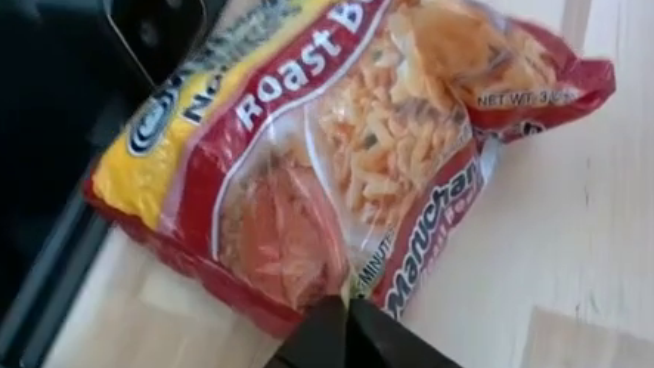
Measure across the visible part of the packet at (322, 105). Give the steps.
True span ≈ 8.4 cm
Edges: (232, 20), (450, 228)
Span in pixels = √((450 − 232)² + (228 − 20)²) = 301 px
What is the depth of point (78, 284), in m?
0.16
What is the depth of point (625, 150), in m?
0.16
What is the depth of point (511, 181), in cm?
15.7
